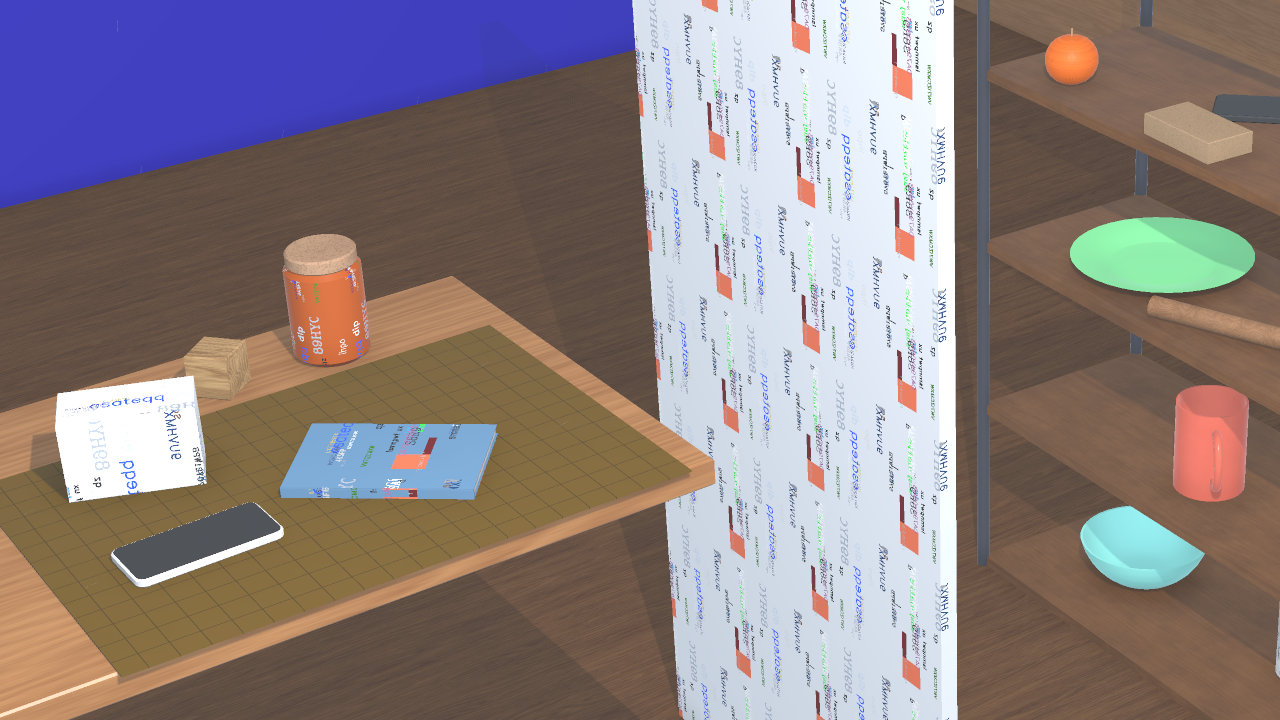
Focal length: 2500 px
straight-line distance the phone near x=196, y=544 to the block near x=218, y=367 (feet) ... 1.0
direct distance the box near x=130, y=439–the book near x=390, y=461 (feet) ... 0.8
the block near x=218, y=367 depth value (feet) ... 8.0
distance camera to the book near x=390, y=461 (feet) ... 7.6
